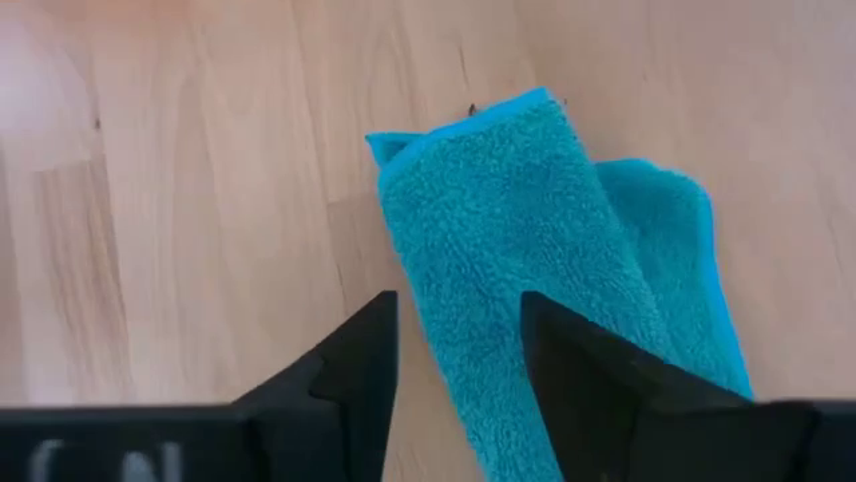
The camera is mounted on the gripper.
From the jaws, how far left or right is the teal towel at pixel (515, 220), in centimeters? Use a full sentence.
Taken left-right from the claw, the teal towel at pixel (515, 220) is located 1.8 cm right.
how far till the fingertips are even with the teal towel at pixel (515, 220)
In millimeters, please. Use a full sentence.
For the fingertips to be even with the teal towel at pixel (515, 220), the arm must advance 43 mm.
